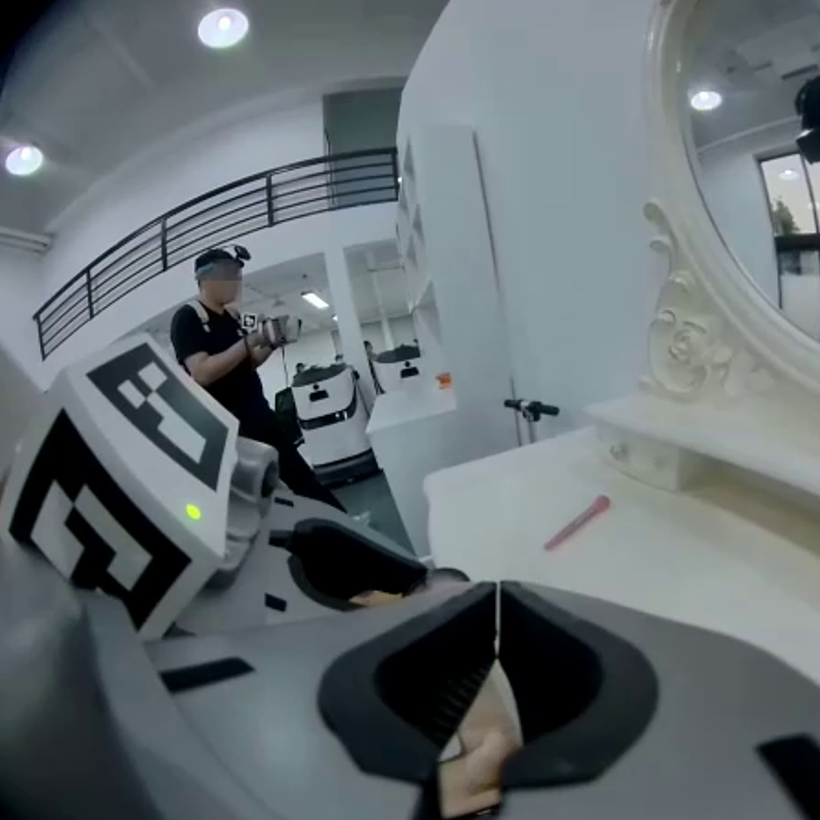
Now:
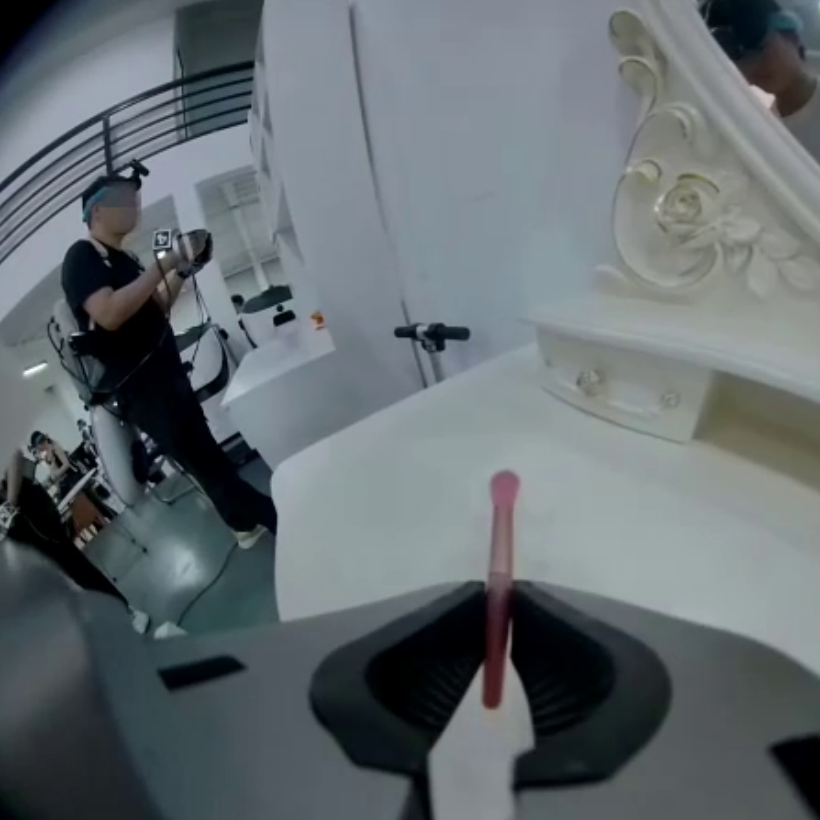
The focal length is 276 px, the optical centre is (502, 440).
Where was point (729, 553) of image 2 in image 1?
[671, 544]
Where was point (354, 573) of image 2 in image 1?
[476, 525]
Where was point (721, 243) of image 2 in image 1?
[709, 364]
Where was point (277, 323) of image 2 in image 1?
[403, 376]
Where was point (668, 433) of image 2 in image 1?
[663, 485]
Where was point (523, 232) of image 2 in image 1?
[599, 345]
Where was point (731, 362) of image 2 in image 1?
[684, 441]
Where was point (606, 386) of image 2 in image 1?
[627, 454]
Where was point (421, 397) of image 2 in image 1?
[520, 450]
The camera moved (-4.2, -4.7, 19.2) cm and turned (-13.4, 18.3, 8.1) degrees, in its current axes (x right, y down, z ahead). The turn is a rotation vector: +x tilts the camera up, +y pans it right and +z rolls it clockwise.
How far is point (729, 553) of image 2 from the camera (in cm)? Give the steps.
In image 1: (671, 544)
Lens distortion: too large to triangulate
Depth ≈ 13.7 cm
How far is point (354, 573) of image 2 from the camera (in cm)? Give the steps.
In image 1: (476, 525)
Lens distortion: too large to triangulate
Depth ≈ 16.0 cm
